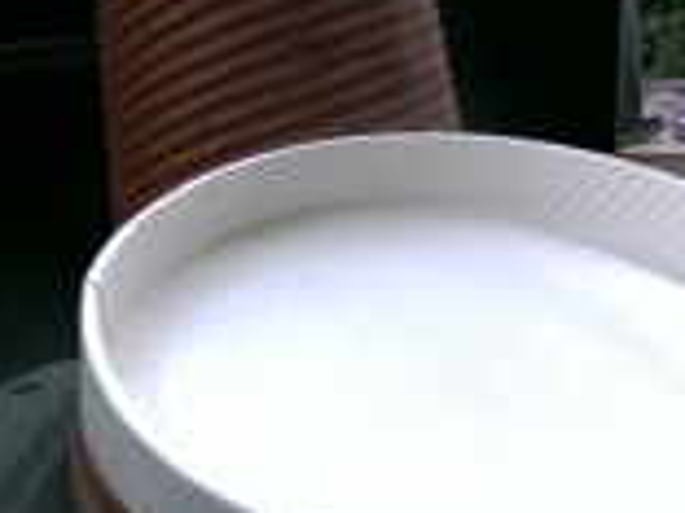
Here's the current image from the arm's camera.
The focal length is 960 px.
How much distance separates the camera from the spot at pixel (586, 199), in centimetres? Roughly 11.1 cm
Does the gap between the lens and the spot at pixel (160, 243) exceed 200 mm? No
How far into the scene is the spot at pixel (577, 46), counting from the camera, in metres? Roughly 1.411 m
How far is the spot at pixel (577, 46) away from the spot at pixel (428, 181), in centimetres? Roughly 136.6 cm
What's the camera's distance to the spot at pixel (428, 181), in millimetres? Roughly 117 mm
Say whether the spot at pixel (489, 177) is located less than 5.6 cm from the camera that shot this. No
